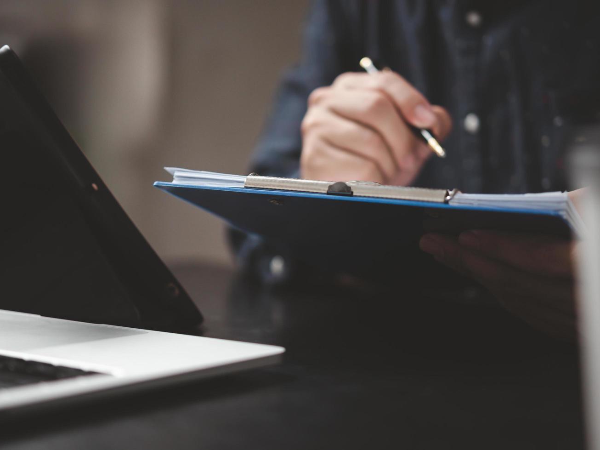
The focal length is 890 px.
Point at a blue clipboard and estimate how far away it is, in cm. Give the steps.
Position in the image: (356, 225)
Edge pixels: (154, 185), (568, 235)
Apparent size = √((568 − 154)² + (235 − 185)²) = 417 px
Actual size ≈ 23.0 cm
Depth = focal length × actual size ÷ apparent size = 890 × 23.0 ÷ 417 = 49.1 cm
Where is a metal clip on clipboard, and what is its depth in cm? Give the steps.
Position in the image: (352, 189)
Edge pixels: (245, 181), (453, 196)
Apparent size = √((453 − 245)² + (196 − 181)²) = 209 px
Actual size ≈ 9.8 cm
Depth = focal length × actual size ÷ apparent size = 890 × 9.8 ÷ 209 = 41.7 cm
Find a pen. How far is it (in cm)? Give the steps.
Position in the image: (414, 129)
Edge pixels: (363, 58), (444, 156)
Apparent size = √((444 − 363)² + (156 − 58)²) = 127 px
Actual size ≈ 9.7 cm
Depth = focal length × actual size ÷ apparent size = 890 × 9.7 ÷ 127 = 68.0 cm
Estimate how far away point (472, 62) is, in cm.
89.8
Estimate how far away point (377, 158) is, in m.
0.71
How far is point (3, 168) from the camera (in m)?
0.49
